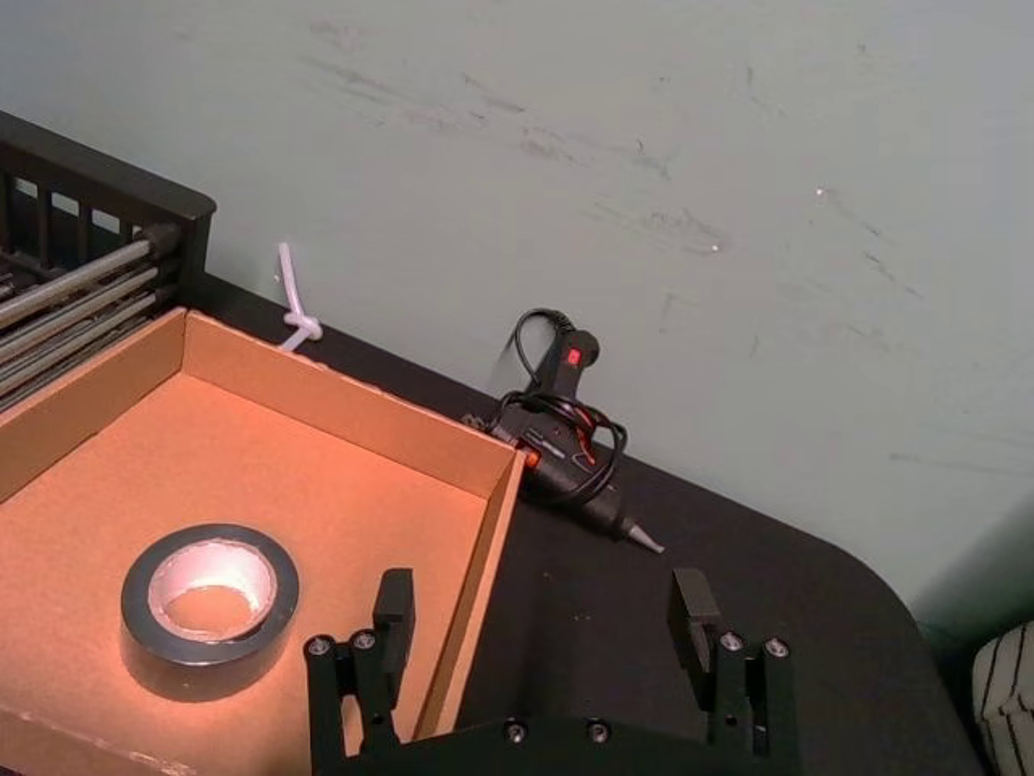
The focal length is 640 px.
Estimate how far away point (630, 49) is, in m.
0.336
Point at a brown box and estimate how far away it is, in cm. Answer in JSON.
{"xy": [191, 424], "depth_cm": 32.4}
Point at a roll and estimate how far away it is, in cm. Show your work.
Position in the image: (210, 594)
Edges: (210, 524), (210, 699)
Apparent size = 699 - 524 = 175 px
Actual size ≈ 6.3 cm
Depth = focal length · actual size / apparent size = 640 · 6.3 / 175 = 23.0 cm
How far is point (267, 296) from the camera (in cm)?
45.0
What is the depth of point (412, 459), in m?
0.353
